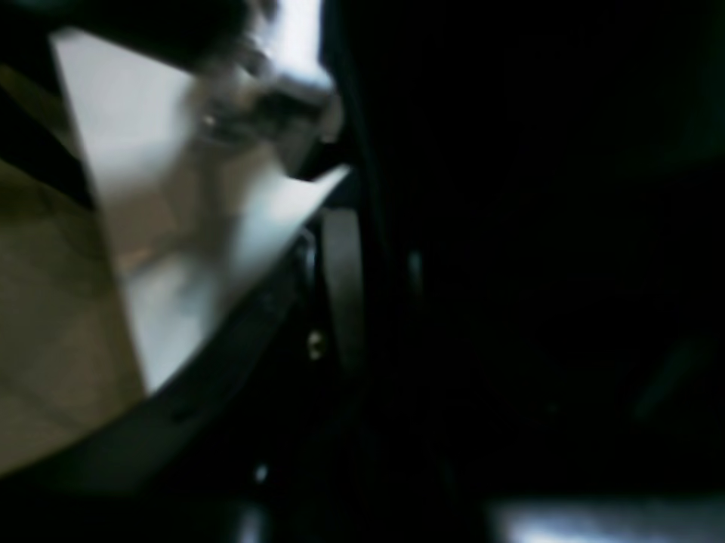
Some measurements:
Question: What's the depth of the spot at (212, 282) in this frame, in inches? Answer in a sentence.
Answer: Its depth is about 7.6 inches.

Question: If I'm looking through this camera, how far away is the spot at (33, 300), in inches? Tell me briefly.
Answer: 40.5 inches or so.

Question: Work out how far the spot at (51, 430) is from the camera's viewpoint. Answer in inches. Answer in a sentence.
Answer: I'd say 38.0 inches.

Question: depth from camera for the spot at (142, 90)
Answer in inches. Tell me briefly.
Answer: 8.6 inches, roughly.

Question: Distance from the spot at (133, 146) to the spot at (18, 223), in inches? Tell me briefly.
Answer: approx 45.1 inches

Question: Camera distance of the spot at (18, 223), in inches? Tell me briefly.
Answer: 42.1 inches, roughly.

